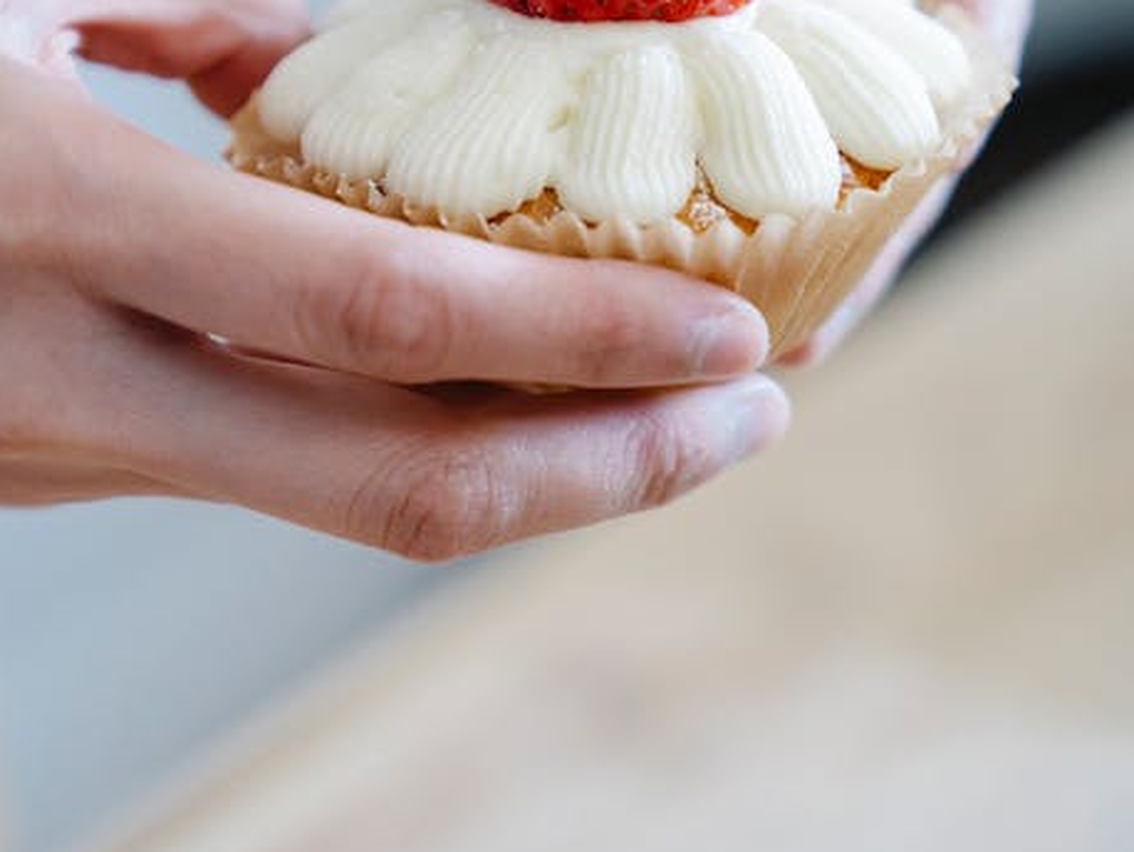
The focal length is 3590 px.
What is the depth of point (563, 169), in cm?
34.7
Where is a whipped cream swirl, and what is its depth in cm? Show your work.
Pixel: (625, 92)
Edges: (258, 102), (971, 78)
Apparent size = sqrt((971 - 258)**2 + (102 - 78)**2) = 713 px
True size ~ 7.0 cm
Depth = focal length * true size / apparent size = 3590 * 7.0 / 713 = 35.2 cm
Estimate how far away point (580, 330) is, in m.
0.310
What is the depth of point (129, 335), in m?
0.317
